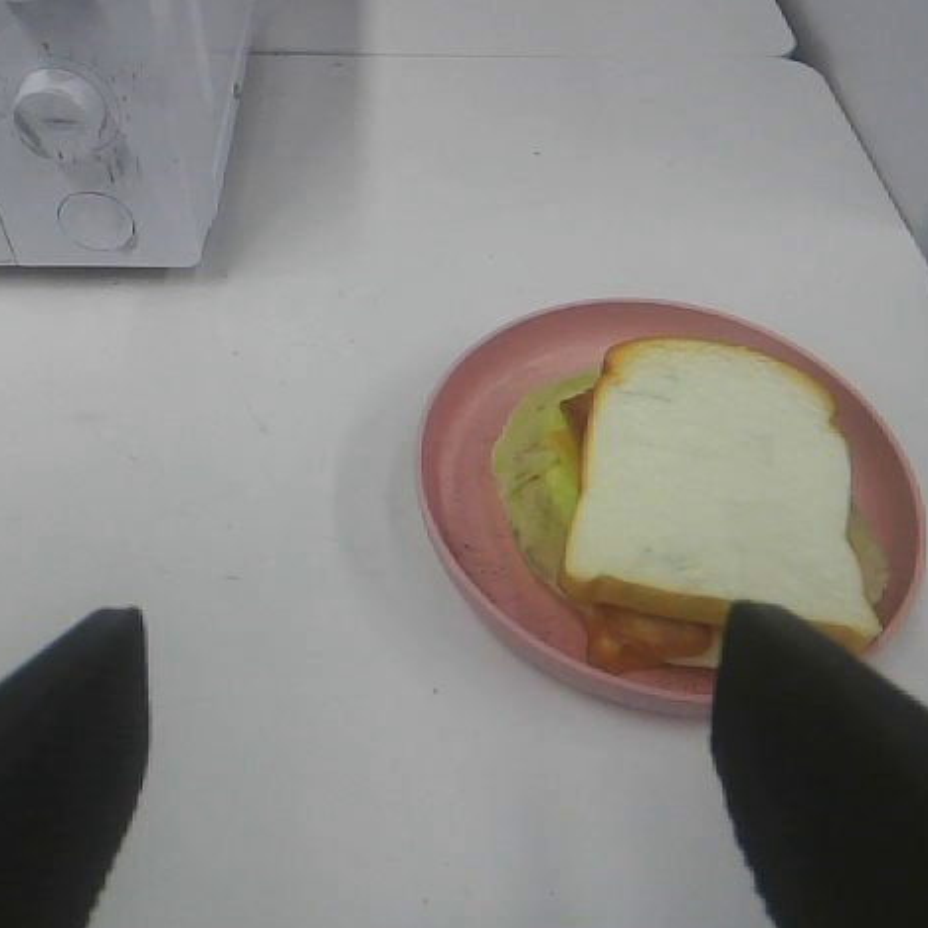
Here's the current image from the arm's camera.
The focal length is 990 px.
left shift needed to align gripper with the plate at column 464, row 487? nope
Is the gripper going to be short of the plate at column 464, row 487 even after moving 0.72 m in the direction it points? nope
